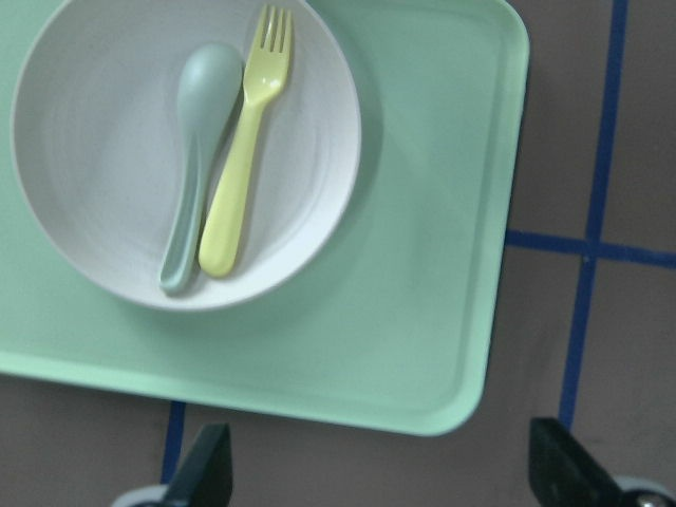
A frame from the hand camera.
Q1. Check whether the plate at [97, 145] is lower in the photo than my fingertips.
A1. no

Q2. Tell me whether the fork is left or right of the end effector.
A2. left

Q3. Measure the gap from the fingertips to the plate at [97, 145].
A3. about 9.8 inches

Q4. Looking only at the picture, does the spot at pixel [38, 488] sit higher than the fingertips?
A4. no

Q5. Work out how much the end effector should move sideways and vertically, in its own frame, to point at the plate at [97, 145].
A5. left: 6.4 inches and up: 4.3 inches

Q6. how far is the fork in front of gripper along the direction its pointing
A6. about 6.0 inches

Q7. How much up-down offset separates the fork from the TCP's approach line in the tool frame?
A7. up: 6.1 inches

